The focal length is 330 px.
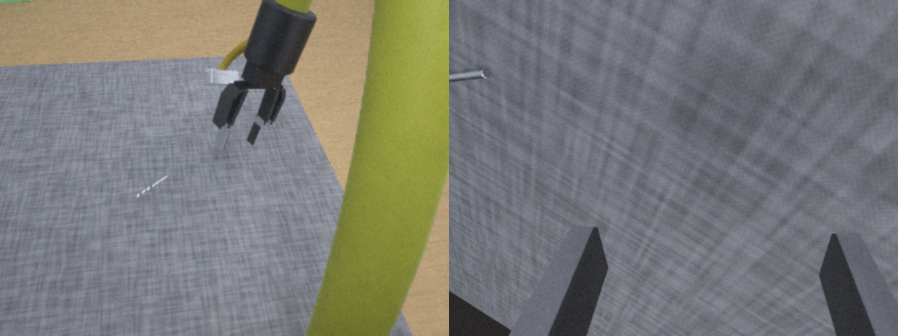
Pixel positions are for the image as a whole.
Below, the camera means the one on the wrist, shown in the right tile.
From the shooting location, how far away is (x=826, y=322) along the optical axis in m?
0.145

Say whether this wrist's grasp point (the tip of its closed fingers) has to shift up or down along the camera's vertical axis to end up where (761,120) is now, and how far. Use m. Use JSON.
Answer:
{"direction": "up", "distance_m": 0.038}

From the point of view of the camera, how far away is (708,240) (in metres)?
0.148

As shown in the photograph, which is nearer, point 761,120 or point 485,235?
point 761,120

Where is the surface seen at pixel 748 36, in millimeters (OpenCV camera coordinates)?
(21, -36, 90)

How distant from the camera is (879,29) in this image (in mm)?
76

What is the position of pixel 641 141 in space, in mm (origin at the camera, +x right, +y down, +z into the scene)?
(-12, -10, 130)

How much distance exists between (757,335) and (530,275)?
17.2cm

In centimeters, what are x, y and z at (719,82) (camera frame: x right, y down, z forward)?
(1.4, -2.6, 10.2)

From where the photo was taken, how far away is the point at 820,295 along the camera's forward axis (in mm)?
137

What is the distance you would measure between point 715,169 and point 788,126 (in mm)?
32

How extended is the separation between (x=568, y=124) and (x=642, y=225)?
0.057 meters

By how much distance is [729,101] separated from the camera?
0.341 feet

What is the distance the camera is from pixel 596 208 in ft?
0.557

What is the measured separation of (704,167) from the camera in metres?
0.124

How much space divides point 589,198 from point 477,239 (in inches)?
5.67

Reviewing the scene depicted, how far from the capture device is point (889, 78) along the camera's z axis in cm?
8.1

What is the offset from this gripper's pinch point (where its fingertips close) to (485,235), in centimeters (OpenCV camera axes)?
(-14.5, 2.6, 15.9)

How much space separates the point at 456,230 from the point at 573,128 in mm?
186

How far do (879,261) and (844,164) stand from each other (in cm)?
4.3

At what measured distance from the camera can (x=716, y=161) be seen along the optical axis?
12.0 centimetres
